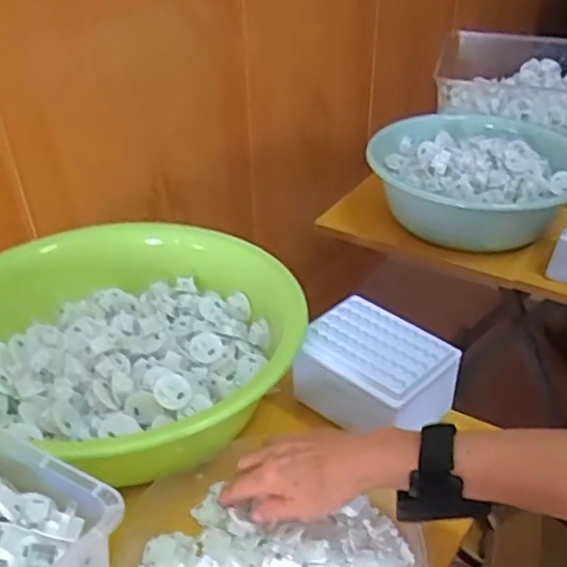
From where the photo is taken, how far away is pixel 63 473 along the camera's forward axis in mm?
412

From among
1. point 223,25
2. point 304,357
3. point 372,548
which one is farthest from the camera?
point 223,25

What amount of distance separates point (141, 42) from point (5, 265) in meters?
0.41

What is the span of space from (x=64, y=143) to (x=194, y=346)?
0.40m

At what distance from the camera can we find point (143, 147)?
1039 mm

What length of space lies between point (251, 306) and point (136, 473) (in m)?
0.22

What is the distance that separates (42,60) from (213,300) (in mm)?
343

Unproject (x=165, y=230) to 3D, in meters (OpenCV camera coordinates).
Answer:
(-0.125, -0.050, 0.742)

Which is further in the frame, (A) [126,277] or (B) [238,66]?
(B) [238,66]

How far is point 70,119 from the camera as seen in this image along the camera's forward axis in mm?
915

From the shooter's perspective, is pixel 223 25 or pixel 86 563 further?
pixel 223 25

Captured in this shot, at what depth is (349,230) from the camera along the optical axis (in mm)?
953

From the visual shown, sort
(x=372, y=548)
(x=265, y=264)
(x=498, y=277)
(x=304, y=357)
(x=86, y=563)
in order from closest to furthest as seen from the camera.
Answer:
(x=86, y=563) → (x=372, y=548) → (x=304, y=357) → (x=265, y=264) → (x=498, y=277)

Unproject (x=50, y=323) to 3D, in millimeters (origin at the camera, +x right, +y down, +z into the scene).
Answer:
(-244, 47, 719)

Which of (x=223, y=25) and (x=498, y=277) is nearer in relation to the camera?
(x=498, y=277)

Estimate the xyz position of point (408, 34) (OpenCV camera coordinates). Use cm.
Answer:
(33.7, -63.7, 187.2)

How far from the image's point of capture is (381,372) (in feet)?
1.89

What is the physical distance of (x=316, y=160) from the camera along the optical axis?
5.160ft

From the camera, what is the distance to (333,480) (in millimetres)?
452

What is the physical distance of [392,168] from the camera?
0.99m

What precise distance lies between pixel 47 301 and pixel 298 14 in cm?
72.4

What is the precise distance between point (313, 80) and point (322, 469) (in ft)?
3.45

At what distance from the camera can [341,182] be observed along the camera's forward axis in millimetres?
1690
